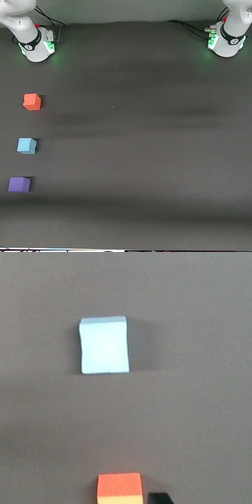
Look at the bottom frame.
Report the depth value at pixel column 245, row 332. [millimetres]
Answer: 562 mm
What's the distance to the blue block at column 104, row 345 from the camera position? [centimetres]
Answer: 49.9 cm
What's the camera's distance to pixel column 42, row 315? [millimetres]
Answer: 545 mm
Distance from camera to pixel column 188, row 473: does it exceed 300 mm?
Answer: Yep
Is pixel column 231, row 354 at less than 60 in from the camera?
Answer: Yep
